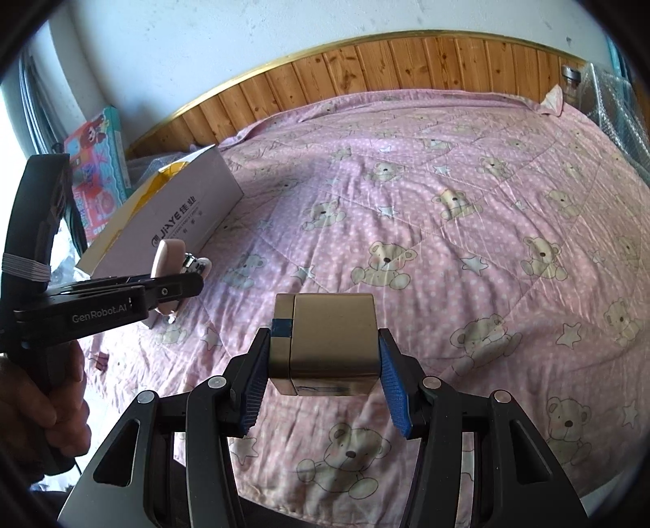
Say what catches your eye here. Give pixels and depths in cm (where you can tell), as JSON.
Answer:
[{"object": "stapler", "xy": [171, 256], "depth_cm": 16.7}, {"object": "gold metal tin", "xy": [331, 341], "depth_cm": 10.6}, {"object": "colourful toy box", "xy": [96, 163]}]

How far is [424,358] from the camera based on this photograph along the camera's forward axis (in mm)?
175

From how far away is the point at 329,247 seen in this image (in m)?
0.290

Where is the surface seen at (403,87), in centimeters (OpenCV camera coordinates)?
(22.7, -50.7, 53.6)

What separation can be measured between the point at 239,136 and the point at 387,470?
2.929 feet

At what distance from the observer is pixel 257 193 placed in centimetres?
44.9

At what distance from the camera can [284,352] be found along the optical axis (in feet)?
0.342

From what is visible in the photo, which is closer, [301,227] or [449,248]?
[449,248]

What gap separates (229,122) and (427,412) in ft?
3.002

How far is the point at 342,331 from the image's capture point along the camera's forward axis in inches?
4.30

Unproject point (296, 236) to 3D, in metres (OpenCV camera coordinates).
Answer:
(-0.033, -0.043, 0.323)

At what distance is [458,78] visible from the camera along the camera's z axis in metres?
0.464

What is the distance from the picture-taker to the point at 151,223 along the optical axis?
0.965 ft

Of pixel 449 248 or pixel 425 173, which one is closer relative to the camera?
pixel 449 248

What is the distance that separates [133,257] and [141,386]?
0.171m

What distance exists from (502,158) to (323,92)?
532 millimetres

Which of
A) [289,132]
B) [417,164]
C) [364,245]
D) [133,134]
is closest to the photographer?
[364,245]

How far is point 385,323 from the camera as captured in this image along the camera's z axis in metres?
0.207
